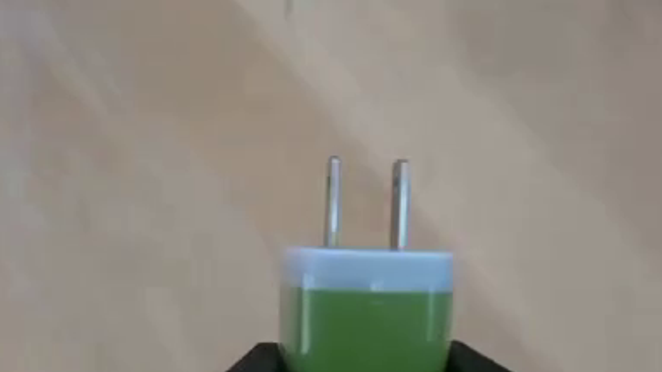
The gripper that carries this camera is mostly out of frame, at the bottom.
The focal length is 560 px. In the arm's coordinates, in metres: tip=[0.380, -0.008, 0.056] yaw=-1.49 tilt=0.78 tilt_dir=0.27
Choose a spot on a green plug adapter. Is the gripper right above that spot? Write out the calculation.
Green plug adapter: pixel (365, 359)
Where the gripper would land: (357, 364)
Error right in the picture ≈ 0.003 m
Error up in the picture ≈ -0.003 m
Picture right, in the arm's axes = (cos(yaw), sin(yaw)) = (cos(-1.49), sin(-1.49)) = (0.081, -0.997)
Picture up, in the arm's axes = (-sin(yaw), cos(yaw)) = (0.997, 0.081)
Move = error right × picture right + error up × picture up = 0.003 × (0.081, -0.997) + (-0.003) × (0.997, 0.081) = (-0.003, -0.003) m
Goal = tip + move = (0.380, -0.008) + (-0.003, -0.003) = (0.377, -0.011) m
Length of the move = √((-0.003)² + (-0.003)²) = 0.004 m
Lined up (within 0.02 m)? 0.004 < 0.02, so yes
